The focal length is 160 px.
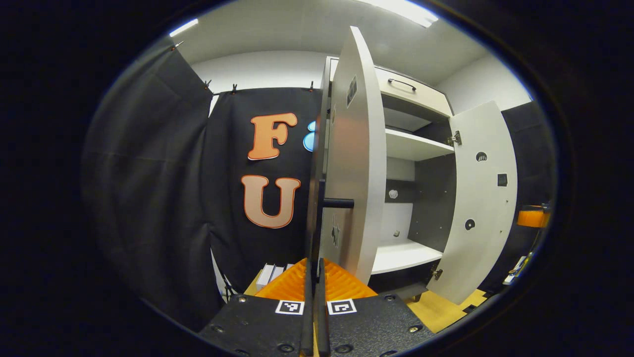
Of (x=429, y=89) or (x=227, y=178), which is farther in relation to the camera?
(x=227, y=178)

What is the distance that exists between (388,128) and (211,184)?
0.975 m

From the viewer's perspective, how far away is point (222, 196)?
780 millimetres

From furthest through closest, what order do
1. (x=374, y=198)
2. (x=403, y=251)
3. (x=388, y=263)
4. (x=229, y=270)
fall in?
(x=229, y=270) → (x=403, y=251) → (x=388, y=263) → (x=374, y=198)

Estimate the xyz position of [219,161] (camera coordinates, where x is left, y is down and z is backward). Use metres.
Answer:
(0.566, -0.127, -0.787)

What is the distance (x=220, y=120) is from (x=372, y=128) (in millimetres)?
1027

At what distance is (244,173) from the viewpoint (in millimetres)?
790

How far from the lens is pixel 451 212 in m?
0.379

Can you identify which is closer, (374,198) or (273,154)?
(374,198)

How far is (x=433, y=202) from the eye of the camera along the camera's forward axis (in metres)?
0.484

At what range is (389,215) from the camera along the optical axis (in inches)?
23.81

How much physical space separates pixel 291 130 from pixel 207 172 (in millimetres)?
572

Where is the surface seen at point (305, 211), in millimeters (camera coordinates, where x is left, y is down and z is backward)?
(63, 180, -800)

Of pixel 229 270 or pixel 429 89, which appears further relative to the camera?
pixel 229 270

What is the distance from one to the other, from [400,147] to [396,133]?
0.121 meters

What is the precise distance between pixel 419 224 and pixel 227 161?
1.035 metres

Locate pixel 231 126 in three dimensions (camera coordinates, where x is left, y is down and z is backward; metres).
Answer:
(0.519, -0.374, -0.805)

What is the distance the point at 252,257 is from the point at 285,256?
201mm

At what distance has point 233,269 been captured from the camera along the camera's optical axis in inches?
29.83

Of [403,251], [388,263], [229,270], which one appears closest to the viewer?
[388,263]

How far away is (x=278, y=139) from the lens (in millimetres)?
821

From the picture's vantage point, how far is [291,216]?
0.800 metres

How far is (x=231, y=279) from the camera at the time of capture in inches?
29.26
